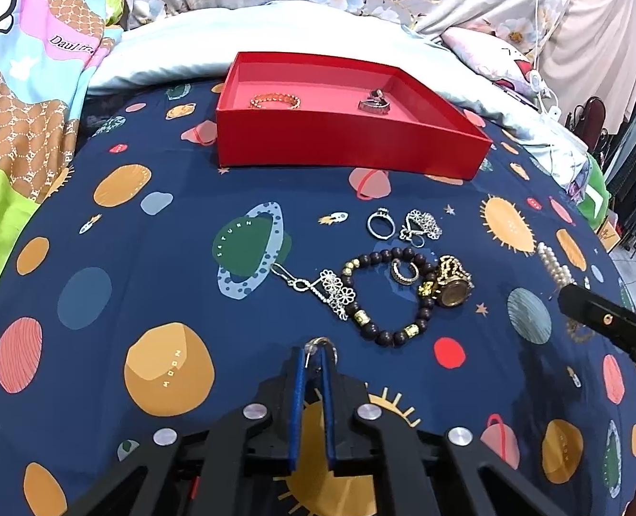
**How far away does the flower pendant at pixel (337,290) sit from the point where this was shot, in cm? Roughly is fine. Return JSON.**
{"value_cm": 16}

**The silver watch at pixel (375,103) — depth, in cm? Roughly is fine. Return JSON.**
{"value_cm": 33}

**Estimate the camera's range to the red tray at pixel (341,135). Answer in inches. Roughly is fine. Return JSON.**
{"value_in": 8}

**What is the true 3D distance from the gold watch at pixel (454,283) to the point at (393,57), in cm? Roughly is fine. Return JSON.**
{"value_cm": 57}

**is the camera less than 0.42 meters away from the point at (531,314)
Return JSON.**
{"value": true}

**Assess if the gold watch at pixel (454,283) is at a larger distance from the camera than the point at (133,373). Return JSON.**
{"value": true}

